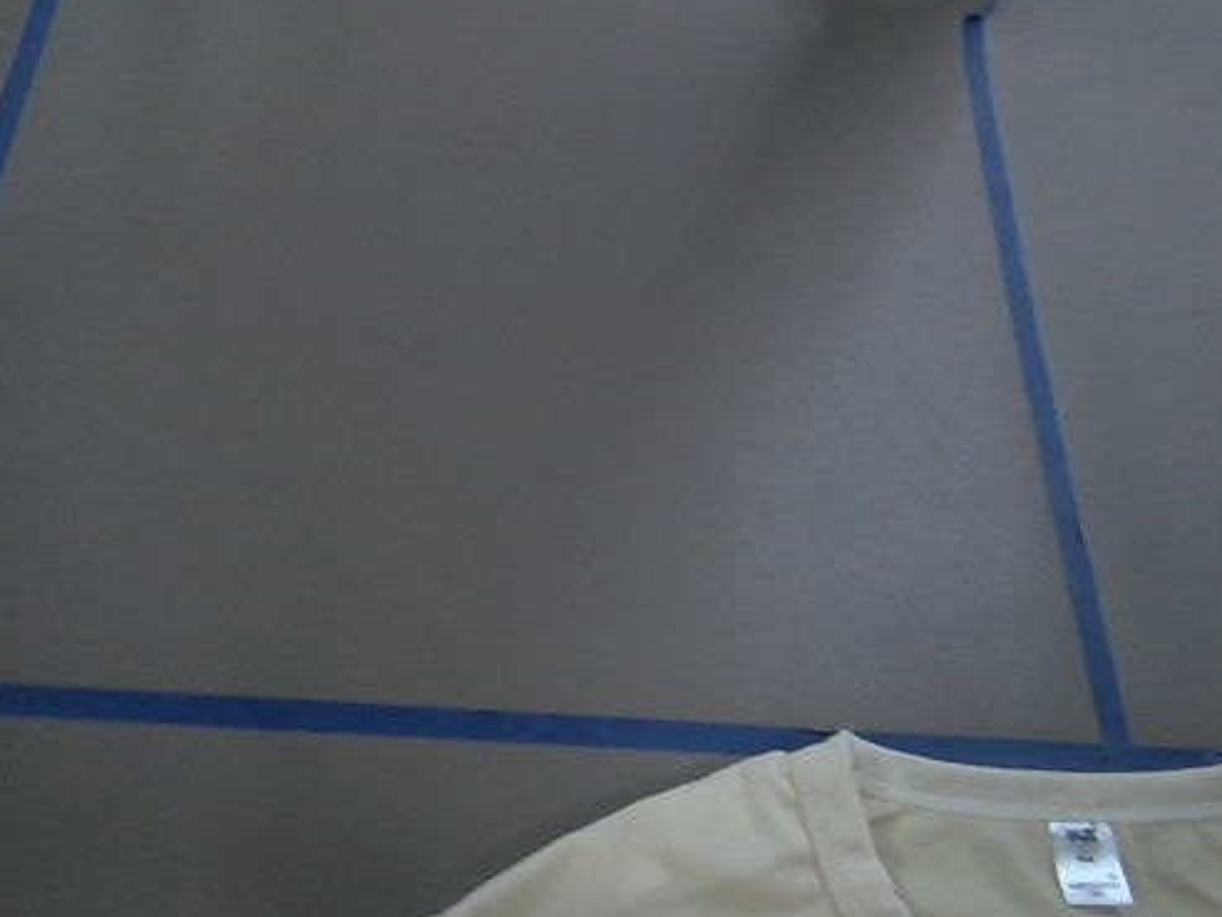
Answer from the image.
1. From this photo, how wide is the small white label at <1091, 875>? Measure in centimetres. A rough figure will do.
2 centimetres
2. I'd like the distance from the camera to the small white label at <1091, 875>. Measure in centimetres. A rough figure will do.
35 centimetres
